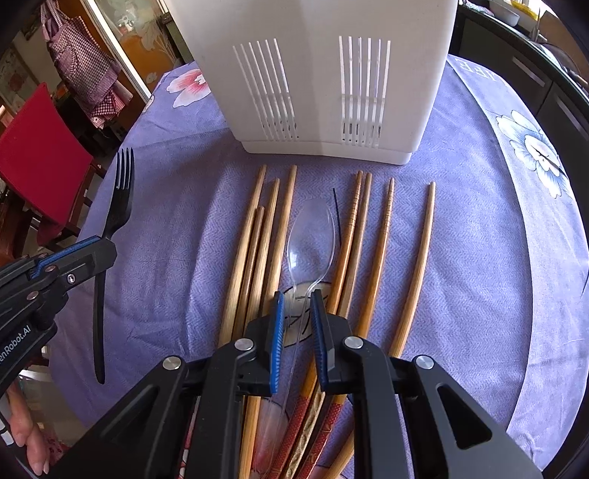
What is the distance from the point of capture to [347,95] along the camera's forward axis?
10.7 centimetres

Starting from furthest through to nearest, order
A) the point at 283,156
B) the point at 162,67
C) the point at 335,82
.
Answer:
the point at 162,67 > the point at 283,156 > the point at 335,82

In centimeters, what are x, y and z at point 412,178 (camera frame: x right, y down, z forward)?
(8.5, -4.4, 14.8)

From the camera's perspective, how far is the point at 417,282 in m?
0.118

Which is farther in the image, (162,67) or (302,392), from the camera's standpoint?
(162,67)

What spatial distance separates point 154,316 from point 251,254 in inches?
3.46

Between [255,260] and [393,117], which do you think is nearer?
[393,117]

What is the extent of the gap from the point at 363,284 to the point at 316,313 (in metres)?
0.042

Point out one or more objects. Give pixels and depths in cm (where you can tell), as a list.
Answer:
- fork (117, 210): 11.7 cm
- clear plastic spoon (311, 236)
- white slotted utensil holder (326, 70): 9.4 cm
- red chair (39, 161)

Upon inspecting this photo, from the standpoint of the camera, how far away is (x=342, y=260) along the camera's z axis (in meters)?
0.132

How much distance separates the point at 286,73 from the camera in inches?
3.94

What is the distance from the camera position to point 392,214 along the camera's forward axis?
0.141 m

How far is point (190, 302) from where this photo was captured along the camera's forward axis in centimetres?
13.8

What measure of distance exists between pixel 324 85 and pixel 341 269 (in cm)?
10.3

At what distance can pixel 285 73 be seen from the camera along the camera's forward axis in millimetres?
101

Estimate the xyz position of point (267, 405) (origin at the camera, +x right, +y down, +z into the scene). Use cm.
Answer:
(-1.5, 9.5, 10.8)

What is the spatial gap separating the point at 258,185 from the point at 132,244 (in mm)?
123

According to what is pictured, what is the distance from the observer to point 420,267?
12.2 centimetres
